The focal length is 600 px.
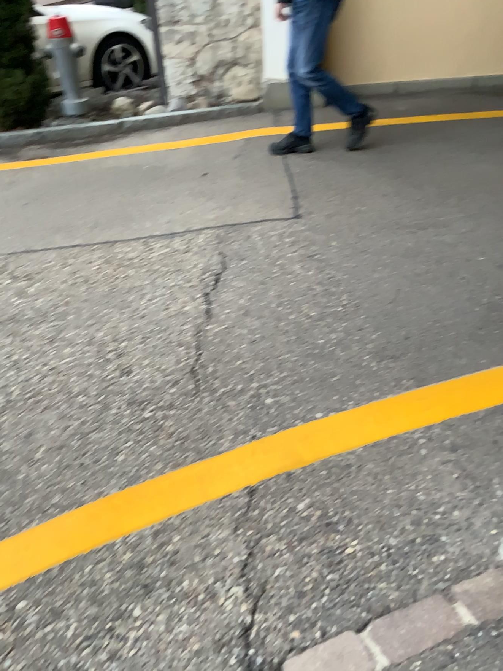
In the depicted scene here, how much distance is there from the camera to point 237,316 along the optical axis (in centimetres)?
240

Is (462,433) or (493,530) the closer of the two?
(493,530)

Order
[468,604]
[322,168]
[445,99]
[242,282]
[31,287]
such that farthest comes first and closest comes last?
1. [445,99]
2. [322,168]
3. [31,287]
4. [242,282]
5. [468,604]

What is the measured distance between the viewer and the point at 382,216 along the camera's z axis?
3064mm

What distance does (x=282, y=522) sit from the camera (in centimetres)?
157

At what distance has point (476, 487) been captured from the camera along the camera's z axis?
1601 millimetres

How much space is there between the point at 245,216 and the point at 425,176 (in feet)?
3.65

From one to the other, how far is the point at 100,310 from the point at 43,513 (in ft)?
3.53

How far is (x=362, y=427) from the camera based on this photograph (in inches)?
71.8

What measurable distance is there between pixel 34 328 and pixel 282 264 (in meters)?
1.11

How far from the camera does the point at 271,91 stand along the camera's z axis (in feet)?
16.0

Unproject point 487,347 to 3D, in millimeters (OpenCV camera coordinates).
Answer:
(809, 42, 2068)

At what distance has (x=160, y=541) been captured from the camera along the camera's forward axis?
5.14 ft

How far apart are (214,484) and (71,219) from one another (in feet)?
7.69

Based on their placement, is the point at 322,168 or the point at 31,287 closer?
the point at 31,287

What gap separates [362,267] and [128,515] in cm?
150

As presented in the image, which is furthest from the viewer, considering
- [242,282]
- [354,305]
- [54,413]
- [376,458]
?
[242,282]

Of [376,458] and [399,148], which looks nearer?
[376,458]

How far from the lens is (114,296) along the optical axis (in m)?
2.66

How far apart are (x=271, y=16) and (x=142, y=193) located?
2.01 meters

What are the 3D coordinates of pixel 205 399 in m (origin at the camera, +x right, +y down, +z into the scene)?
(-0.15, 0.21, 2.02)

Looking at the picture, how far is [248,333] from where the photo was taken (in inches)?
90.4

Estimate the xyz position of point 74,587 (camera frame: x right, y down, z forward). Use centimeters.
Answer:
(-43, 61, 147)
